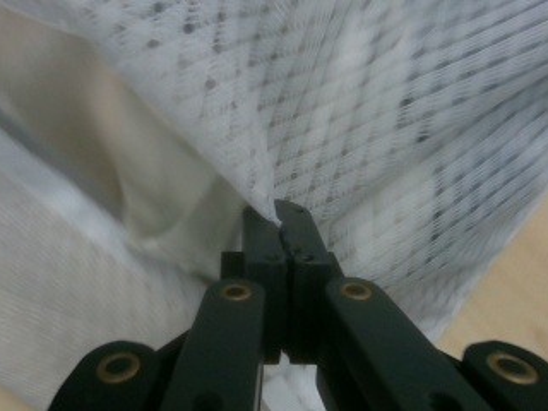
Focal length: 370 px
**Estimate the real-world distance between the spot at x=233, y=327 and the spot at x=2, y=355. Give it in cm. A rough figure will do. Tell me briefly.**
I'd say 11 cm.

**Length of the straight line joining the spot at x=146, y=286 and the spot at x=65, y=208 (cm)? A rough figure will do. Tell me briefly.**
Roughly 5 cm.

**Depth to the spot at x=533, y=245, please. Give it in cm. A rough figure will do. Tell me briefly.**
21 cm or so.

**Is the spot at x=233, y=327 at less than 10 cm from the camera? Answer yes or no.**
Yes.

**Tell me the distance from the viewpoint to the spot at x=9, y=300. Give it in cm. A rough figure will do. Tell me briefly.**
Around 13 cm.

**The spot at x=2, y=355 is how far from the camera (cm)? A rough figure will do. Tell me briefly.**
About 12 cm.

